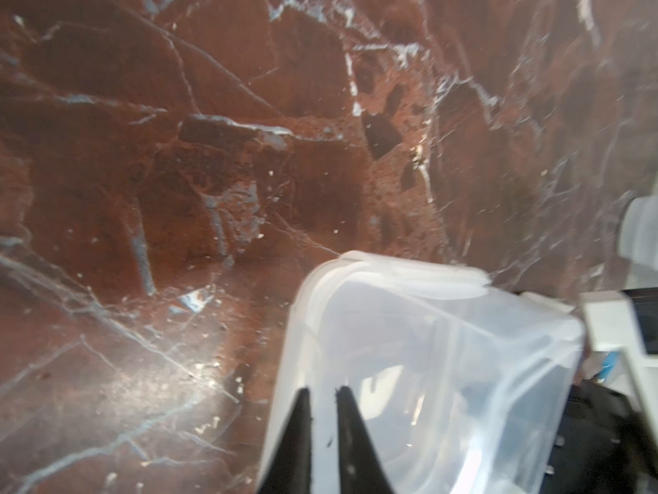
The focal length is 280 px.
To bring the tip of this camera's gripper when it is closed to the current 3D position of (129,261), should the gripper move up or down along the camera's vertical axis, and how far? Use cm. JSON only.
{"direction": "up", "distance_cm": 4.5}

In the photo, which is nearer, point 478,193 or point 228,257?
point 228,257

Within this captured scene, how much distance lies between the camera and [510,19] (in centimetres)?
20.4

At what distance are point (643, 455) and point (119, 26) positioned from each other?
31.2 centimetres

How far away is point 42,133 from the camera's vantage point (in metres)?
0.089

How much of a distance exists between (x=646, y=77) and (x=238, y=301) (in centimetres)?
58.4

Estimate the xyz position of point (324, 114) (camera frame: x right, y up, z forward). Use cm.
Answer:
(-0.2, 6.3, 14.0)

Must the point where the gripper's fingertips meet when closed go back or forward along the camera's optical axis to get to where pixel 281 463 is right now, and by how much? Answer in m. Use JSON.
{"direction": "back", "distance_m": 0.031}

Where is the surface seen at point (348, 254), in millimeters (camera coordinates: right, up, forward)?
(12, -4, 165)

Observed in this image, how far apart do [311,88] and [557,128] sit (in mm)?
273

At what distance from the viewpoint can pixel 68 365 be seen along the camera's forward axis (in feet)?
0.342

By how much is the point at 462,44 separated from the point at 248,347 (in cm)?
21.9

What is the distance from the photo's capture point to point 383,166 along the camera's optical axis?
0.545ft

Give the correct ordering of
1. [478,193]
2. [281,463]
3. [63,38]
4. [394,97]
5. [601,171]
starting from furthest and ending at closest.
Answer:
1. [601,171]
2. [478,193]
3. [394,97]
4. [63,38]
5. [281,463]

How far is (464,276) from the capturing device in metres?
0.232

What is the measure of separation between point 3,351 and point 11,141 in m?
0.066

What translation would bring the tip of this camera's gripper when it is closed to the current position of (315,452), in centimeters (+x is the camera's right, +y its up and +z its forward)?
(-0.7, -5.7, 5.9)

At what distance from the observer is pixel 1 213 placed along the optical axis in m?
0.088

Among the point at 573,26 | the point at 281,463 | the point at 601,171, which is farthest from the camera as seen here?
the point at 601,171

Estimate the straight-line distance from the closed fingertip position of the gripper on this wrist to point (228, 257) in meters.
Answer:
0.073

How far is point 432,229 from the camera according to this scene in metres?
0.200

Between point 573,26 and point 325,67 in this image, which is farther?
point 573,26

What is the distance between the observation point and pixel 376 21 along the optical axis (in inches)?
5.74

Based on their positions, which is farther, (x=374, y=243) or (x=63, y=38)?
(x=374, y=243)

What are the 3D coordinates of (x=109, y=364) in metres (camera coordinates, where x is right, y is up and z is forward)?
(-0.089, -0.044, 0.111)

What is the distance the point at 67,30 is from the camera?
8.8 cm
